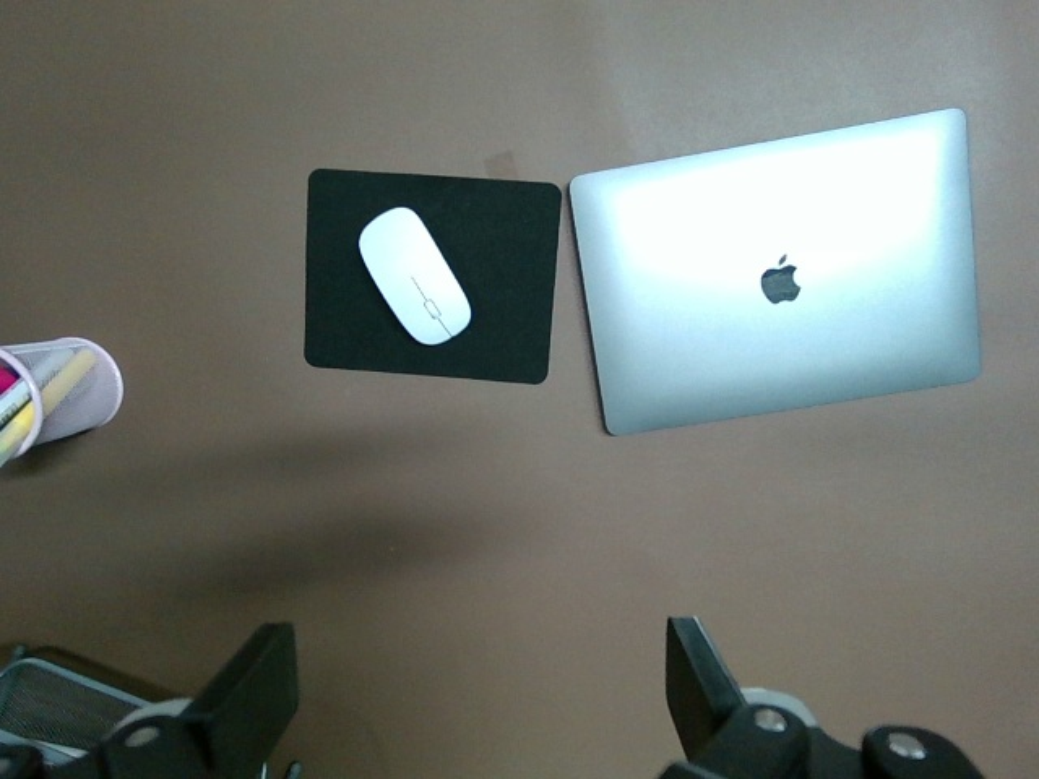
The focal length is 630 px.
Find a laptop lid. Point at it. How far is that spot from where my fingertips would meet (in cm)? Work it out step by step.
Where the fingertips would meet: at (485, 634), depth ≈ 16.4 cm
Laptop lid: at (796, 271), depth ≈ 49.5 cm
Ahead = object depth - fingertip depth = 49.5 - 16.4 = 33.1 cm
Right of the fingertips ≈ 22.5 cm
Down from the fingertips ≈ -16.1 cm
Straight-line distance = sqrt(ahead^2 + right^2 + down^2) = sqrt(33.1^2 + 22.5^2 + (-16.1)^2) = 43.1 cm
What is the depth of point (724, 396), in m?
0.515
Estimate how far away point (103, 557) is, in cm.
57.4
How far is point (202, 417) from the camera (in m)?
0.547
